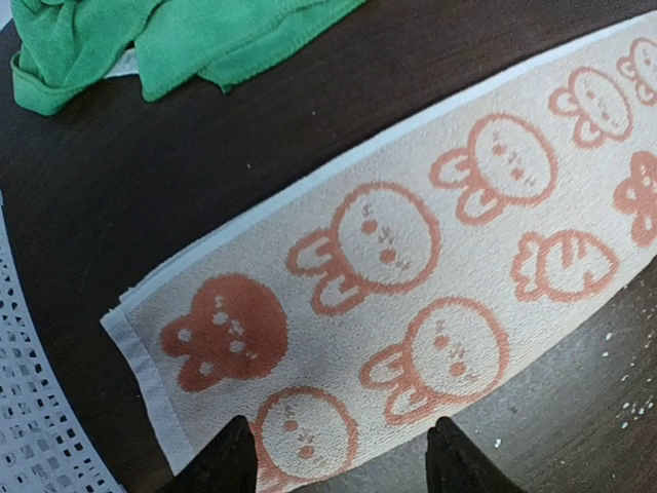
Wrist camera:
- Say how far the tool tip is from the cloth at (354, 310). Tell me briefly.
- The fingertips are 0.067 m from the cloth at (354, 310).
